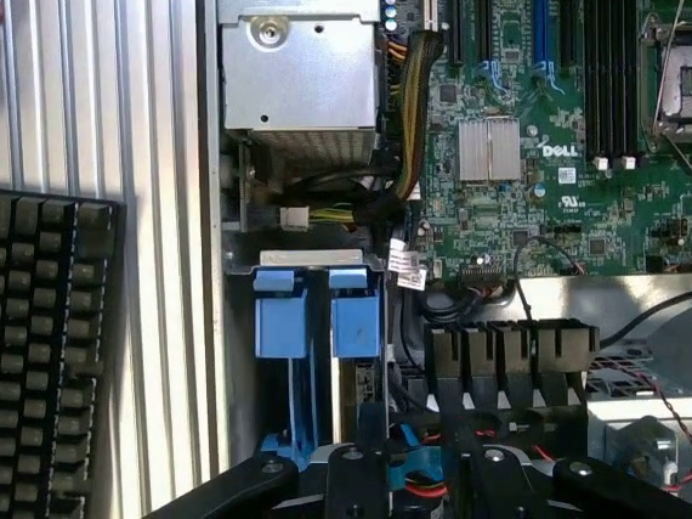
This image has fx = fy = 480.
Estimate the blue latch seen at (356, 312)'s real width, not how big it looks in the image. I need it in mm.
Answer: About 21 mm across.
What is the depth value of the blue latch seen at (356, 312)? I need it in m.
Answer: Around 0.207 m.
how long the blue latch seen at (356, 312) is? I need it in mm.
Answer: It's 39 mm long.
